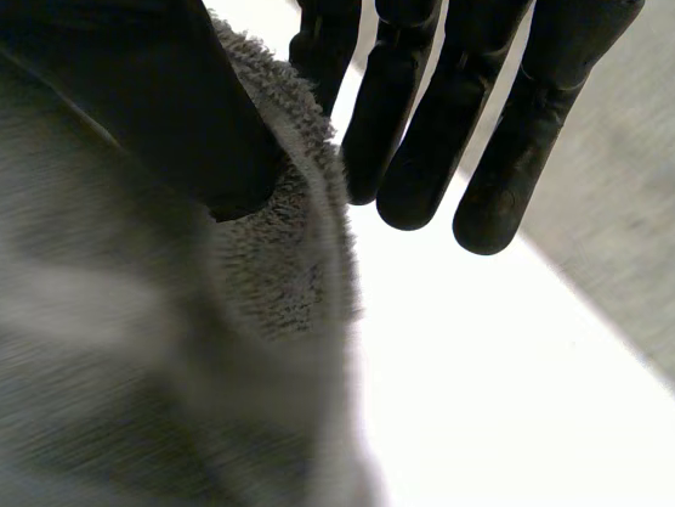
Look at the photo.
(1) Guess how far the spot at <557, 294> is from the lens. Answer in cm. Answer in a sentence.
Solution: In camera coordinates, the spot at <557, 294> has a depth of 56 centimetres.
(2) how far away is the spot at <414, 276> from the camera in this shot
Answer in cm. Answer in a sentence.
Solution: The distance between the lens and the spot at <414, 276> is 38 centimetres.
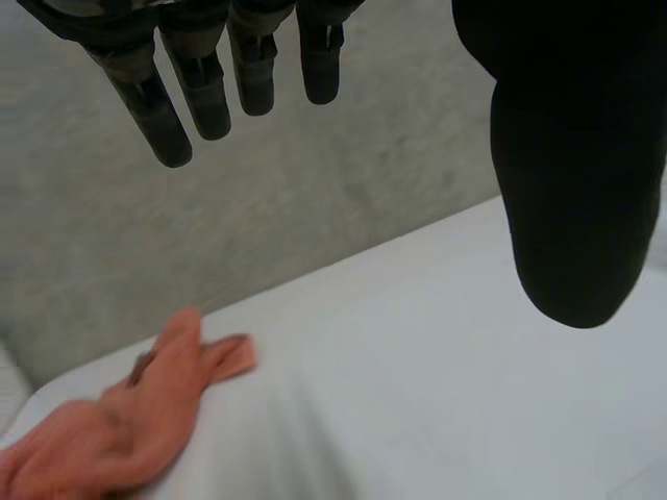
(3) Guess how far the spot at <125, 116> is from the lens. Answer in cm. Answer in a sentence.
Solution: In camera coordinates, the spot at <125, 116> has a depth of 59 centimetres.
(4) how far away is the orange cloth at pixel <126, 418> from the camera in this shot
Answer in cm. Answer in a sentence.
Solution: The distance between the lens and the orange cloth at pixel <126, 418> is 38 centimetres.
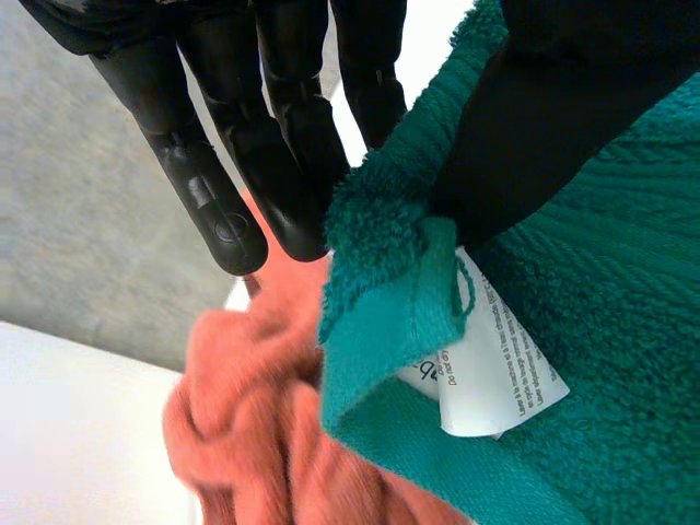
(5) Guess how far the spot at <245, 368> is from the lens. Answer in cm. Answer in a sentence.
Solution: In camera coordinates, the spot at <245, 368> has a depth of 22 centimetres.
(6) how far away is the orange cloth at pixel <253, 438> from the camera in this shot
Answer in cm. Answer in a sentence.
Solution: The distance between the lens and the orange cloth at pixel <253, 438> is 20 centimetres.
